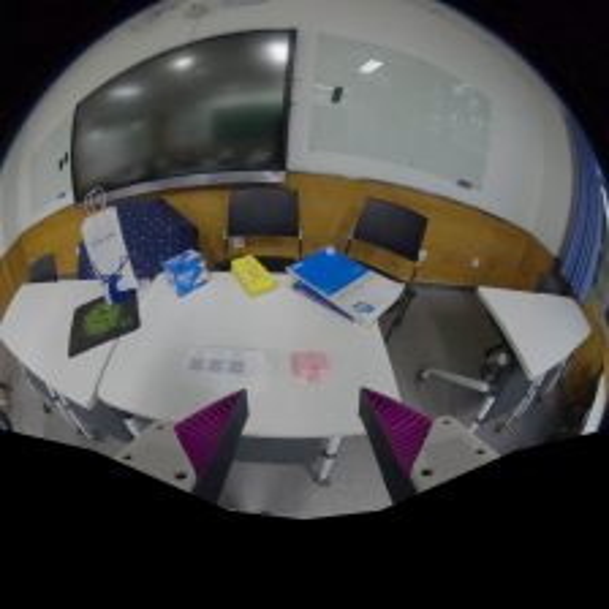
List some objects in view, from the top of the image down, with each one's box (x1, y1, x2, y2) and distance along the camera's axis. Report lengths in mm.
black chair: [218, 188, 302, 272]; 1320 mm
black chair: [345, 198, 430, 343]; 1339 mm
blue book: [288, 245, 370, 296]; 736 mm
blue and white package: [163, 250, 207, 296]; 613 mm
yellow box: [231, 256, 275, 296]; 697 mm
blue book: [291, 280, 353, 321]; 692 mm
pink box: [294, 353, 329, 378]; 484 mm

